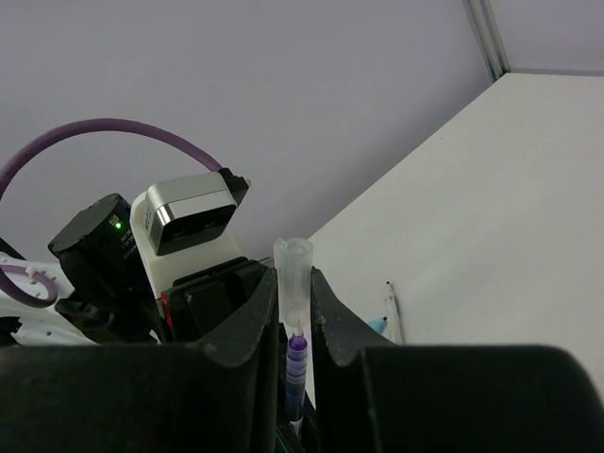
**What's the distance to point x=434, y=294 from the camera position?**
approx. 48.1 cm

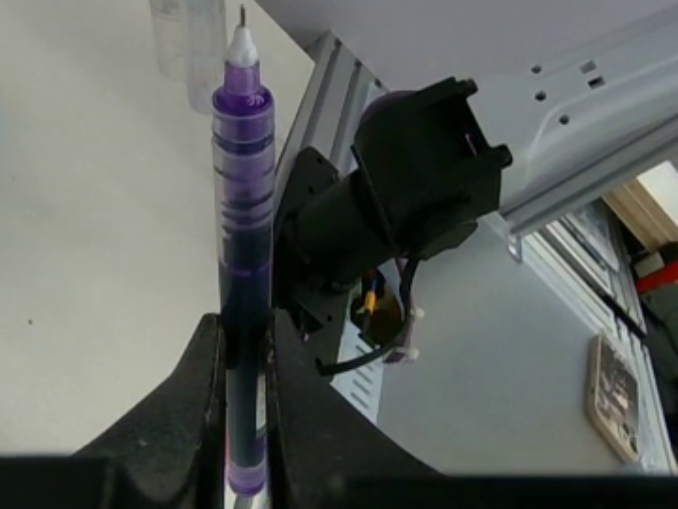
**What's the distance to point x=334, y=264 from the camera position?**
approx. 48.1 cm

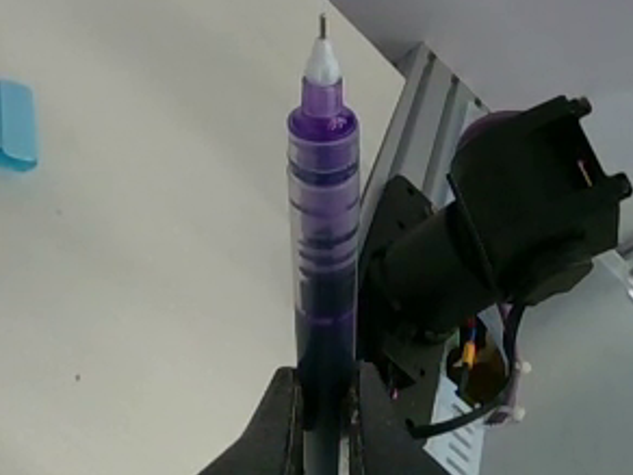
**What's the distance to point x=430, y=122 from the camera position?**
approx. 67.7 cm

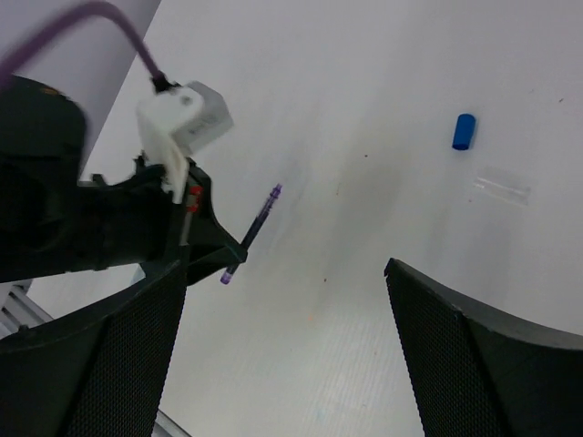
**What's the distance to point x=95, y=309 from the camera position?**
approx. 9.5 cm

